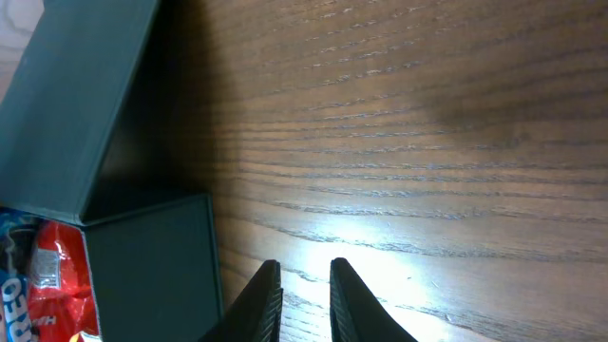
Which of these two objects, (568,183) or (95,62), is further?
(95,62)

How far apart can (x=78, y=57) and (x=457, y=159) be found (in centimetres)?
23.3

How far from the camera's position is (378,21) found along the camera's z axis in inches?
5.43

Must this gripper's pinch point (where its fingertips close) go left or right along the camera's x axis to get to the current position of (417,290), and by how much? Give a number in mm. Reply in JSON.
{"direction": "right", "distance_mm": 56}

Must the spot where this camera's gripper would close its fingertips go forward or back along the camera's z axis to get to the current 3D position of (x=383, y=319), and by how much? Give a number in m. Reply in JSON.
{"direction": "back", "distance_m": 0.032}

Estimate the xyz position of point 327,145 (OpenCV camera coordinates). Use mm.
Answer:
(13, -12, 160)

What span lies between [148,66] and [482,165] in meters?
0.22

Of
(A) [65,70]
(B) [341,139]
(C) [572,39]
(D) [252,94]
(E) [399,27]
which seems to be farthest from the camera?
(A) [65,70]

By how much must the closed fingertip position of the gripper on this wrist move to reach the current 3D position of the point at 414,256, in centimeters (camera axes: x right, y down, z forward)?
(5.4, 0.7, 5.1)

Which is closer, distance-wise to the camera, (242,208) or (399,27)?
(399,27)

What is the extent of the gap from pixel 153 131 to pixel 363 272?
0.18m

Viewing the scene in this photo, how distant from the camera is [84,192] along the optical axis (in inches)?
5.77

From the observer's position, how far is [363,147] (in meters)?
0.15

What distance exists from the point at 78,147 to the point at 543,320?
232 mm

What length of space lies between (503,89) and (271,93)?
0.11 meters

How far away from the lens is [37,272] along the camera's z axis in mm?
222

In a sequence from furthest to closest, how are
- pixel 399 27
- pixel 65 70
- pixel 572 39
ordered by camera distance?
1. pixel 65 70
2. pixel 399 27
3. pixel 572 39

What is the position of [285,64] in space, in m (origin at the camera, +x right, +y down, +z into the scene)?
(-0.008, -0.057, 0.166)

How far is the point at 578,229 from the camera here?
0.371 feet

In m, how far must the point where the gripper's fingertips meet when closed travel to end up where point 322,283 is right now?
0.09

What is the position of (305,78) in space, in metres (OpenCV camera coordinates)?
(0.002, -0.048, 0.161)

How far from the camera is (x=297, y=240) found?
7.06 inches

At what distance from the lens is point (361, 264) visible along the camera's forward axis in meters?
0.16

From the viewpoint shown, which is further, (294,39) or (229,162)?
(229,162)

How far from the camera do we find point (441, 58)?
0.13 metres

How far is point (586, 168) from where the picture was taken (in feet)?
0.36

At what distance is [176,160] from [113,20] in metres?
0.10
